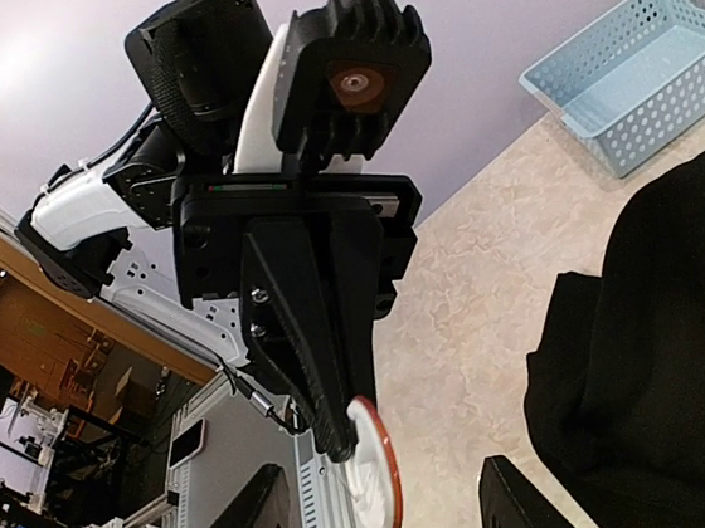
To be in line with the cloth seen at <650, 399>, the fingertips should slide 19.7 cm to the right.
Only counting the approach direction, the cloth seen at <650, 399> is forward of the fingertip plane by 12.3 cm.
